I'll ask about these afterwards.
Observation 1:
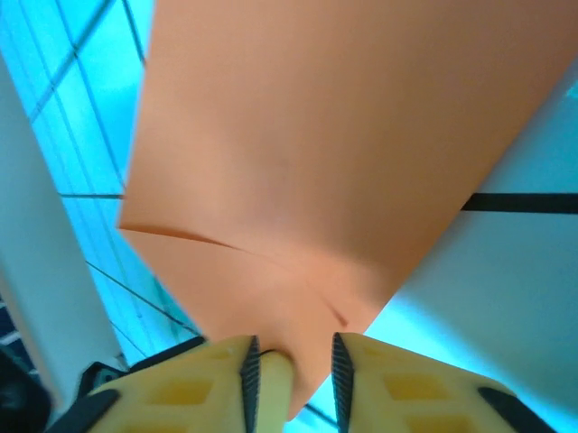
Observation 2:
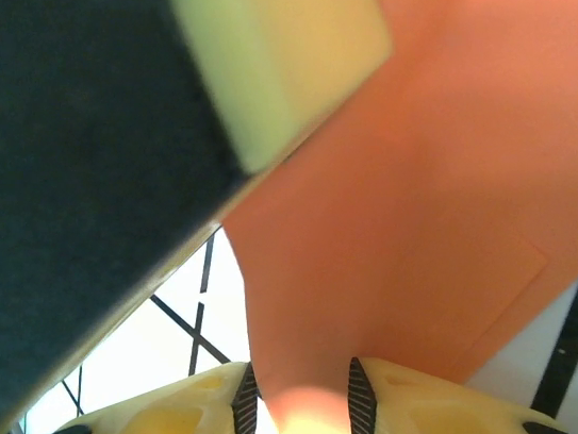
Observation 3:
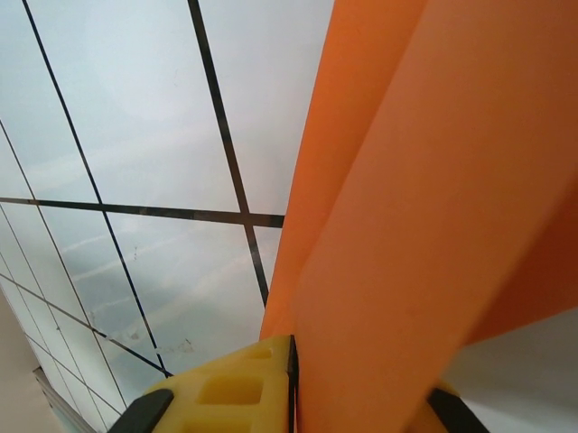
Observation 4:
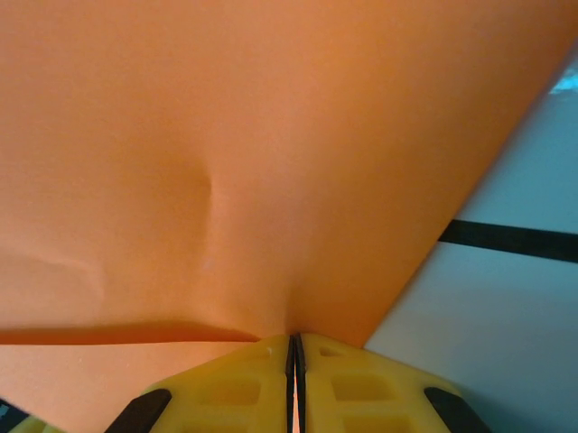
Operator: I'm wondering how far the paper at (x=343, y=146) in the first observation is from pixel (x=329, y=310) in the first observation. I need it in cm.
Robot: 5.9
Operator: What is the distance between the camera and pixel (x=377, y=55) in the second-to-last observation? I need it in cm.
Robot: 6.7
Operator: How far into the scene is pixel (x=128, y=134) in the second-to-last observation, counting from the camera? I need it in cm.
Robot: 13.2
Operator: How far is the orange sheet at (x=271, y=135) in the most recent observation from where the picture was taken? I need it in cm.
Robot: 7.2
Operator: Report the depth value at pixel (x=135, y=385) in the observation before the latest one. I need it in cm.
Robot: 25.2
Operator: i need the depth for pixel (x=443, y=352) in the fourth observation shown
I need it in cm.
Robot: 6.5
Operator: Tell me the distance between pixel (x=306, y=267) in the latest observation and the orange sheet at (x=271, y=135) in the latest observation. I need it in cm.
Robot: 3.0
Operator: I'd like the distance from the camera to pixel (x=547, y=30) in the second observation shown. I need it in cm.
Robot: 6.8
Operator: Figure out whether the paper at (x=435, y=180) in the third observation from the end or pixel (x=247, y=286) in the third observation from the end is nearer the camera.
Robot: paper at (x=435, y=180) in the third observation from the end
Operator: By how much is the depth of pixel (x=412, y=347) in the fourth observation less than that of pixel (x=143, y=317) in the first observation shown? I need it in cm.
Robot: 28.7
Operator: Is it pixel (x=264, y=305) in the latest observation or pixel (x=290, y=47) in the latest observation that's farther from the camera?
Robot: pixel (x=264, y=305) in the latest observation
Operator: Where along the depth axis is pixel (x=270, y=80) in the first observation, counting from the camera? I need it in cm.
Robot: 10.4
